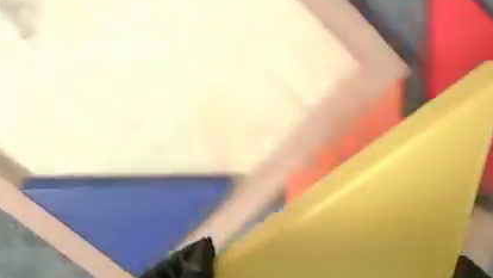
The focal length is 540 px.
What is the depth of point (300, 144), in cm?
16.6
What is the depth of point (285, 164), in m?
0.168
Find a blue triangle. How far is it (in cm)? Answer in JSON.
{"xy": [126, 216], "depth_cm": 17.4}
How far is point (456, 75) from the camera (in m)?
0.161
